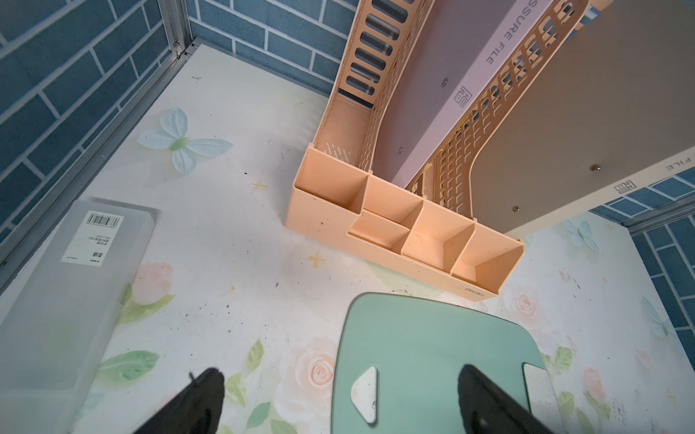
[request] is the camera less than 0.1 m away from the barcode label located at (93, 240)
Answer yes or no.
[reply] no
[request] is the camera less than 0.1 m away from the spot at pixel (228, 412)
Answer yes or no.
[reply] no
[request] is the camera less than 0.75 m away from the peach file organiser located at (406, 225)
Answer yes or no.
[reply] yes
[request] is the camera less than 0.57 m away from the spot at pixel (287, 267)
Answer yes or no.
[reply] yes
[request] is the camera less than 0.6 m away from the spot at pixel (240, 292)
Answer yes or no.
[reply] yes
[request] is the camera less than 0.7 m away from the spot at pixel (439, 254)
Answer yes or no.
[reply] yes
